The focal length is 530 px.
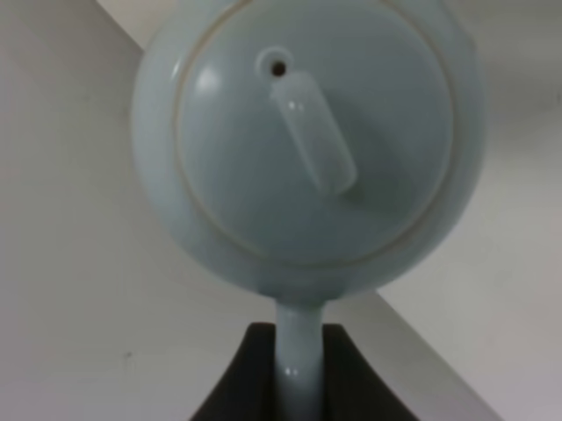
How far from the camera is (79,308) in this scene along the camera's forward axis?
0.318 meters

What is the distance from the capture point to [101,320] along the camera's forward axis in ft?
1.047

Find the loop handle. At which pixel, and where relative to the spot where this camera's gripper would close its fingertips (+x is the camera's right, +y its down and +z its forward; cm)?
(299, 360), offset (-0.1, -0.3, -2.6)

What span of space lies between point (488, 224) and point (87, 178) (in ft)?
0.754

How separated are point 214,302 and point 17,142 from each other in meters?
0.151

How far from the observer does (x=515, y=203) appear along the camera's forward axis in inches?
8.61

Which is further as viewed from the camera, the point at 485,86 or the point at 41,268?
the point at 41,268

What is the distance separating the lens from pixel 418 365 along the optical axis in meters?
0.349

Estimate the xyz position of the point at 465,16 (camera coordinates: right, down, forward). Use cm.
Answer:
(5.9, -6.5, 17.7)

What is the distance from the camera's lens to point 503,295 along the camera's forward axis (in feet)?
0.857

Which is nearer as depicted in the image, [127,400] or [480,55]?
[480,55]

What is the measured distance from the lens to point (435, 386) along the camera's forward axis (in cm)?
34.9

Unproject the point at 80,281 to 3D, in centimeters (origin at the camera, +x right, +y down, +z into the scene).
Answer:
(-12.2, 3.9, 31.9)

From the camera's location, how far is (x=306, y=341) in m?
0.099

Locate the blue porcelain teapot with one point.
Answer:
(307, 149)

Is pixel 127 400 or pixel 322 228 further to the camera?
pixel 127 400

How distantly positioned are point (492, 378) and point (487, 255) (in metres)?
0.108

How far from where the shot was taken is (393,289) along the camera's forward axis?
0.315 m

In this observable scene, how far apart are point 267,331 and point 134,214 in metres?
0.236
